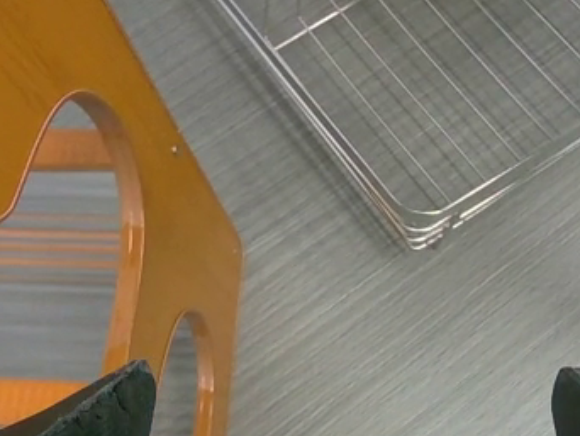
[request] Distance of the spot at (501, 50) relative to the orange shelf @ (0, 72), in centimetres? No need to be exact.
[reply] About 41 cm
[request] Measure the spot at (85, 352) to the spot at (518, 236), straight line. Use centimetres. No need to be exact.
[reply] About 31 cm
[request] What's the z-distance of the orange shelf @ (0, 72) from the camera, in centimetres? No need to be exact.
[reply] About 20 cm
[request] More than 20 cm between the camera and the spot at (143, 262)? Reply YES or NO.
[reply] YES
